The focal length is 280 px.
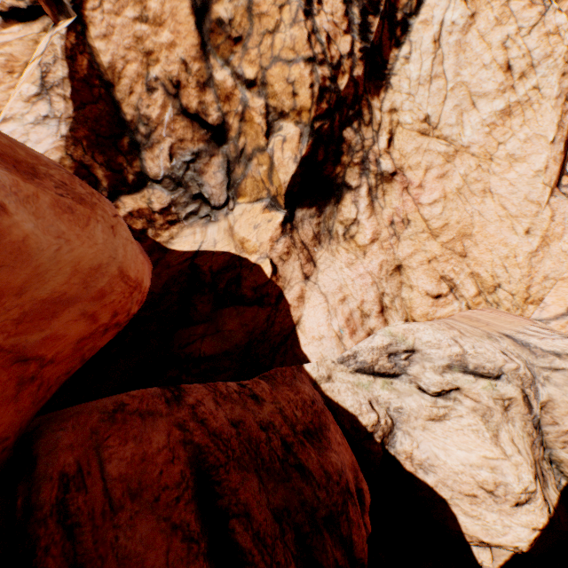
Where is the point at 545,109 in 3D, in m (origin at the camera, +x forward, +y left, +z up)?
(13.55, -12.47, 8.32)

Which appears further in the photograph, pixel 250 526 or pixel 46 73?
pixel 46 73

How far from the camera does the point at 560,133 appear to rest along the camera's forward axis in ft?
45.1

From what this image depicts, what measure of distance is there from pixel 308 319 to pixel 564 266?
1213 centimetres

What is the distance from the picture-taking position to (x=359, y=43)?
11844mm

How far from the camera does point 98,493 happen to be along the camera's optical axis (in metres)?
4.32

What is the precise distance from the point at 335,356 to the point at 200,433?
6.14 metres

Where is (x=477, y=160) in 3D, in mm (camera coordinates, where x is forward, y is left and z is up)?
(13680, -9298, 5963)

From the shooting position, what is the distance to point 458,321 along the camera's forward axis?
1016 cm

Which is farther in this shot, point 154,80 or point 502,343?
point 154,80

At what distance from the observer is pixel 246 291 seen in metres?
11.3

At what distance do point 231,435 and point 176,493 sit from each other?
4.58 feet

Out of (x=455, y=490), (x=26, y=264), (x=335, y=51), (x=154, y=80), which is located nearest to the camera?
(x=26, y=264)

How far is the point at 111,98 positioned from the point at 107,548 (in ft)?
53.4

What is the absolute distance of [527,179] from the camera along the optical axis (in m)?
13.2

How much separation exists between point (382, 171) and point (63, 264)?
505 inches

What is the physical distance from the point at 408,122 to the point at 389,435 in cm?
1350

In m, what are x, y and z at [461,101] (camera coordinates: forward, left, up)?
(13.63, -8.50, 8.75)

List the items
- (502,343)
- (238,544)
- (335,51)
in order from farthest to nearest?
(335,51) → (502,343) → (238,544)

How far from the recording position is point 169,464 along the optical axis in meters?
4.86

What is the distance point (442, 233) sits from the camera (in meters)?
13.1

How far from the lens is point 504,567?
9.22 meters

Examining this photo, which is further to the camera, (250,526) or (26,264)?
(250,526)
